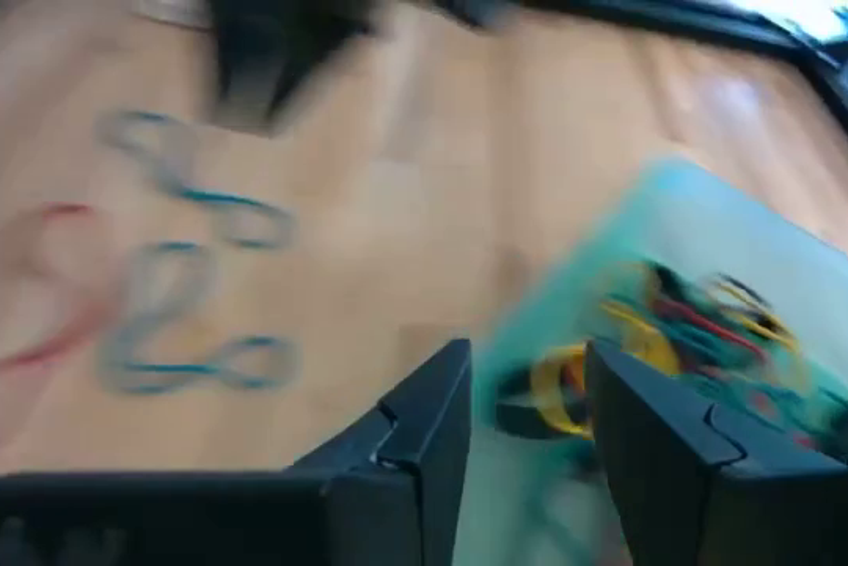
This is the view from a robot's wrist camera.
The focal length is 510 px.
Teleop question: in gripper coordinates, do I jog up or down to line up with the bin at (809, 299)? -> It's down in the gripper's frame.
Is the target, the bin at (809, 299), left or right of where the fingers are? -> Right, judging by the image.
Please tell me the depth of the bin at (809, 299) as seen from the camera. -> It's 33.8 cm away.
